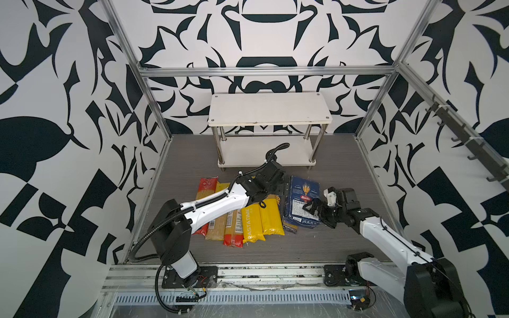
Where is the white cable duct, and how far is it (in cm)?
(285, 296), 71.5 cm
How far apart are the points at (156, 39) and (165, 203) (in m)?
0.752
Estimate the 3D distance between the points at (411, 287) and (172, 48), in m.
1.114
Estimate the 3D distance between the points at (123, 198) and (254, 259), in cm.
62.9
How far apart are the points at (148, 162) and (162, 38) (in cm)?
57.2
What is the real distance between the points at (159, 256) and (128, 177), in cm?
59.5
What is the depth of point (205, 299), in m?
0.711
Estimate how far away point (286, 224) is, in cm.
84.9
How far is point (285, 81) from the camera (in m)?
1.019
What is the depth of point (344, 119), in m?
1.187
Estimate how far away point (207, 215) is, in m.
0.470
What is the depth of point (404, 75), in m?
0.863
